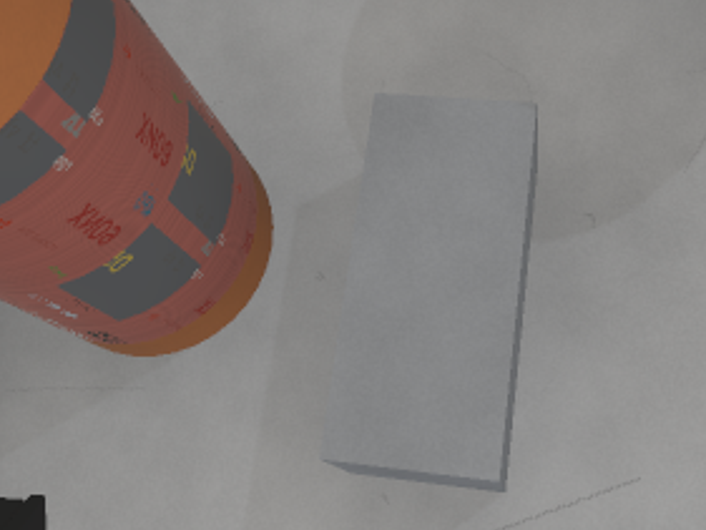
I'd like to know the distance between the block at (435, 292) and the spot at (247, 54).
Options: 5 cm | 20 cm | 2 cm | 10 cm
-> 10 cm
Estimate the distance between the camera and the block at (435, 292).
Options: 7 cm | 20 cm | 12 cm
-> 20 cm
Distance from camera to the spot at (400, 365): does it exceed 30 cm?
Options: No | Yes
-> No
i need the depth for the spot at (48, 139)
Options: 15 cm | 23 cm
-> 15 cm
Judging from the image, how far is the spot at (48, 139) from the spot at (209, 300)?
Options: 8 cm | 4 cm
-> 8 cm
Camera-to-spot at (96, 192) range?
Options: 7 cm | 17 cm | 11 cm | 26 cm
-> 17 cm
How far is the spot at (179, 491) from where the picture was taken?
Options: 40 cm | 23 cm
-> 23 cm
